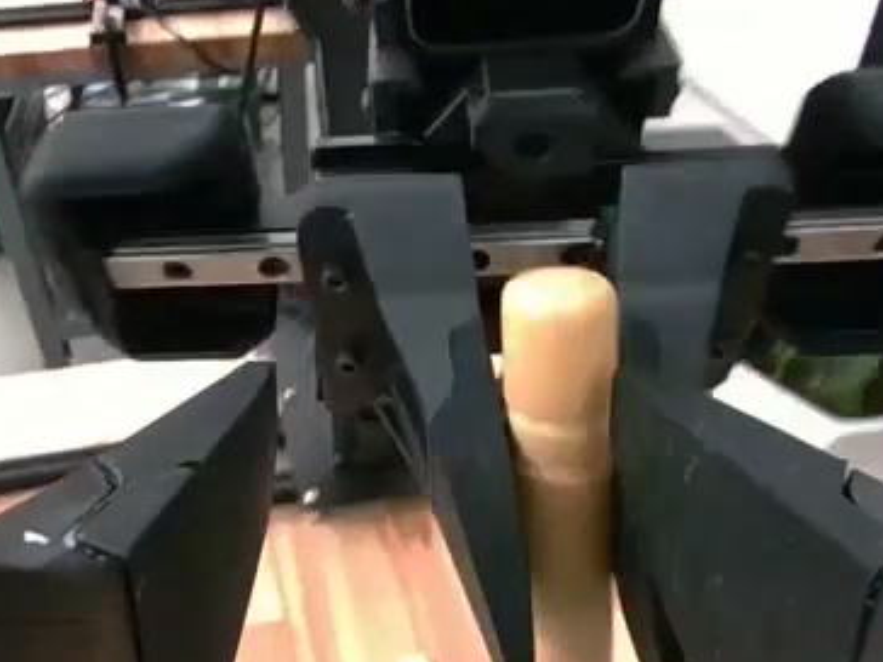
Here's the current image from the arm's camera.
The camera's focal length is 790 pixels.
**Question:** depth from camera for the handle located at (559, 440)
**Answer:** 11.3 cm

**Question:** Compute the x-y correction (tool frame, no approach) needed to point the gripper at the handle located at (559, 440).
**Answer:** right 1.6 cm / down 0.5 cm

